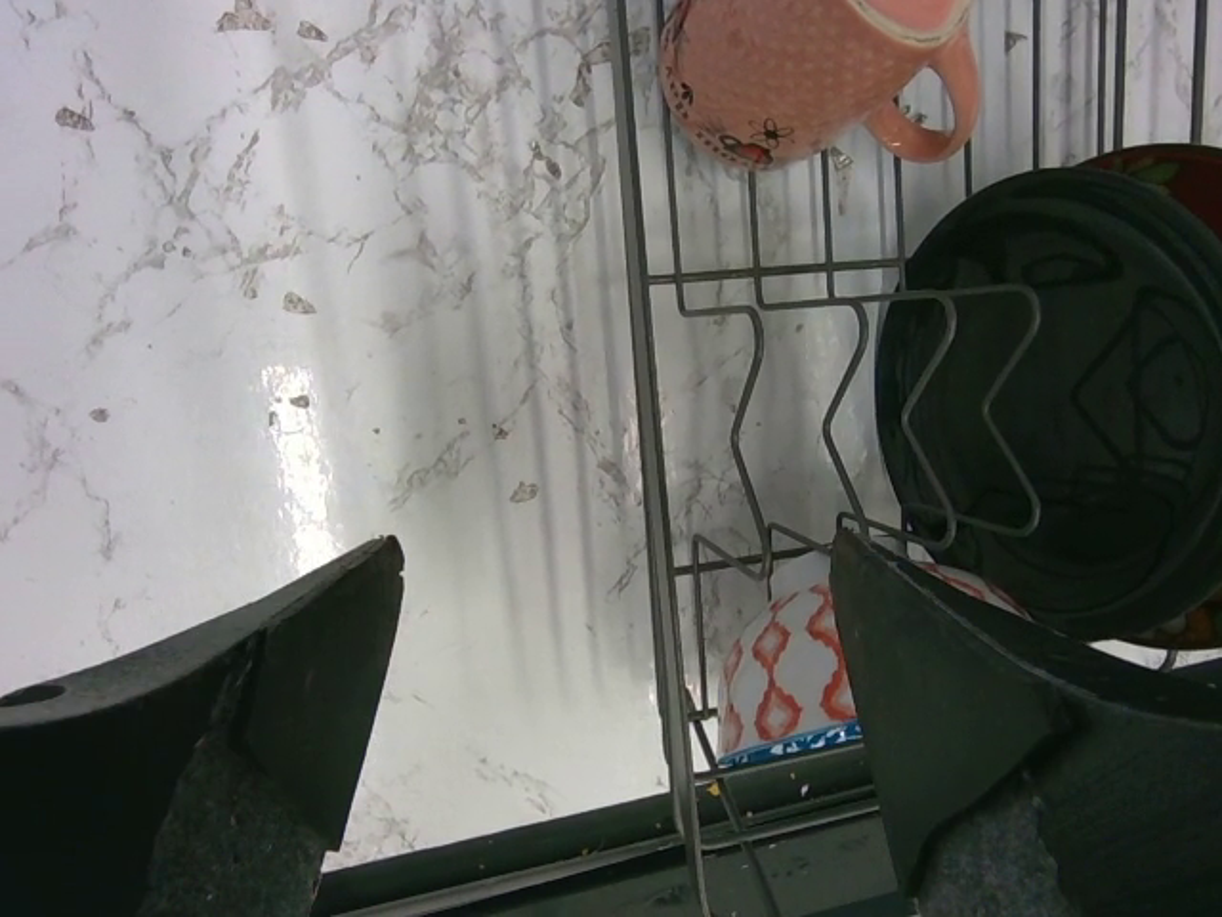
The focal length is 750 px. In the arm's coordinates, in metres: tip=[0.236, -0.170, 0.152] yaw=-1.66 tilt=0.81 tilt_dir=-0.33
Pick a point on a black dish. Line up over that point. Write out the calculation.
Black dish: at (1110, 409)
Spot straight below the gripper: (528, 475)
Offset right in the image ≈ 0.169 m
Offset up in the image ≈ 0.026 m
Image right, in the arm's axes = (cos(yaw), sin(yaw)) = (cos(-1.66), sin(-1.66)) = (-0.089, -0.996)
Image up, in the arm's axes = (-sin(yaw), cos(yaw)) = (0.996, -0.089)
Move = offset right × image right + offset up × image up = 0.169 × (-0.089, -0.996) + 0.026 × (0.996, -0.089) = (0.011, -0.171) m
Goal = tip + move = (0.236, -0.170) + (0.011, -0.171) = (0.247, -0.341) m
Length of the move = √(0.011² + (-0.171)²) = 0.171 m
Lined up to begin with (within 0.02 m)? 0.171 ≥ 0.02, so no
